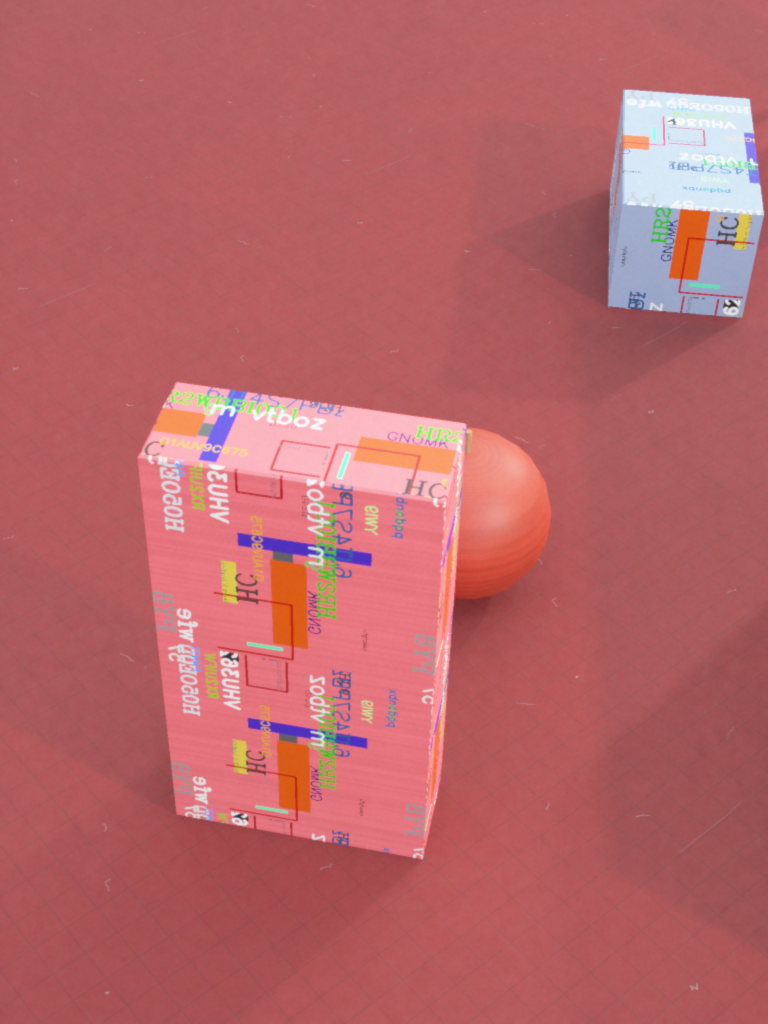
When the surface at <269, 745> and the box at <683, 204> are compared by camera distance, the farther is the box at <683, 204>.
Between the surface at <46, 98> and the surface at <656, 206>, the one that lies farther from the camera is the surface at <46, 98>.
From where the picture was taken, the surface at <645, 119> is about 832 mm away.
For the surface at <510, 959> versus the surface at <624, 119>, the deeper object is the surface at <624, 119>.
A straight line from the box at <683, 204> to the surface at <269, 745> would be 386 mm long.
The Euclidean distance from the surface at <624, 119> to the surface at <510, 959> measures 487 mm.
Measured point to point, the surface at <386, 816> and the surface at <46, 98> are 605 mm apart.
The Euclidean distance from the surface at <645, 119> to the surface at <656, 206> measures 89 mm.
